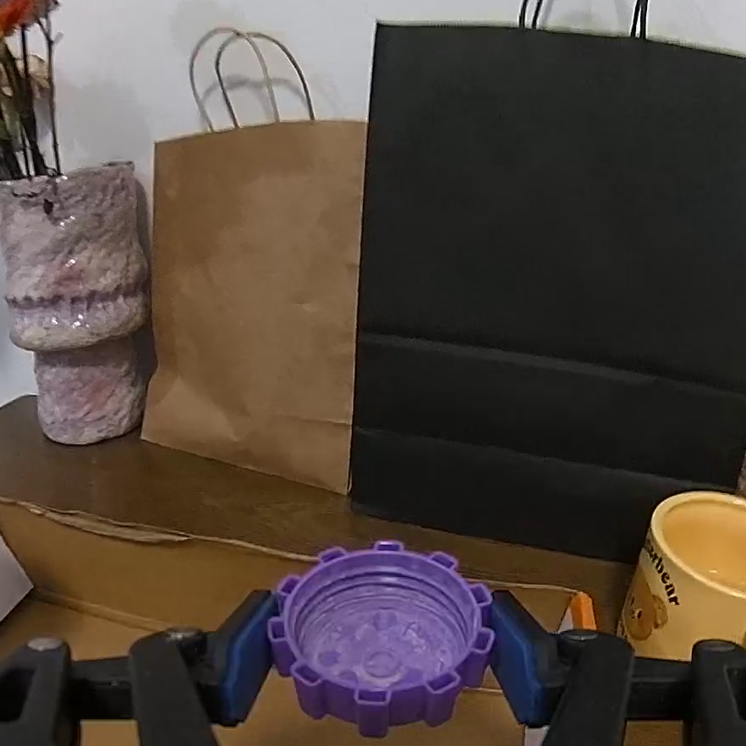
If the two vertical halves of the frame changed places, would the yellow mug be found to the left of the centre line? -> Yes
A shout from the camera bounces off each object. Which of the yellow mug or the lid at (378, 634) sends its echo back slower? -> The yellow mug
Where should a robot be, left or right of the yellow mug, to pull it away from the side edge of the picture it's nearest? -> Left
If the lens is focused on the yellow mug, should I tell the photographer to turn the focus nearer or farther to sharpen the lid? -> Nearer
